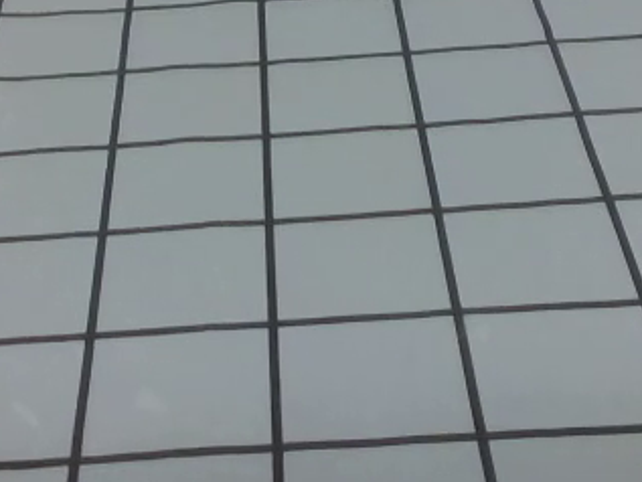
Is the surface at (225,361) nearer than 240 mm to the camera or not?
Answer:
no
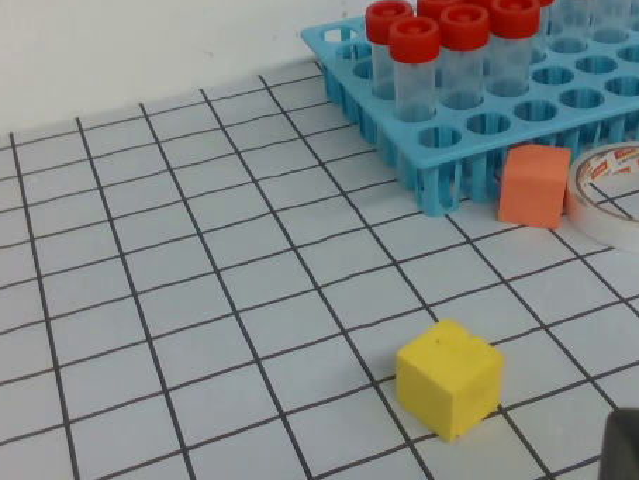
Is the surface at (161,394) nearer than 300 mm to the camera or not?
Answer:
no
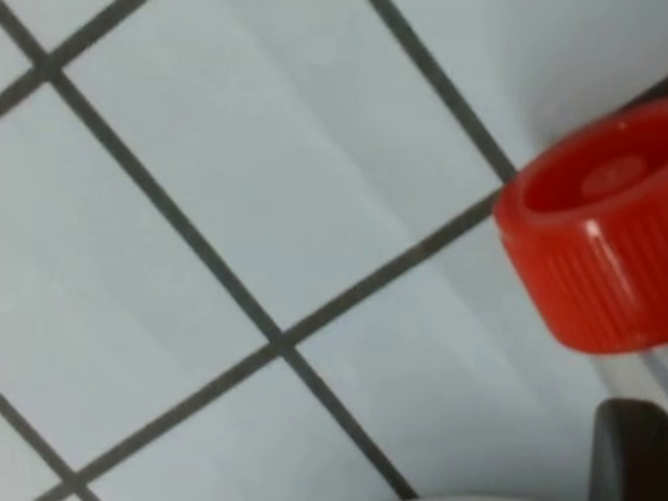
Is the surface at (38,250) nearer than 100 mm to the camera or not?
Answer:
no
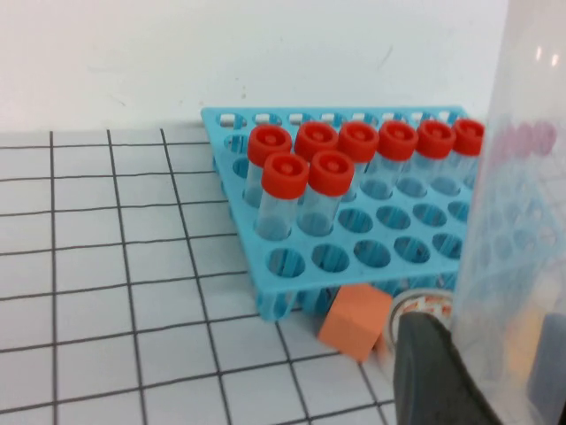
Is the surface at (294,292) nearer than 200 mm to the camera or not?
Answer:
no
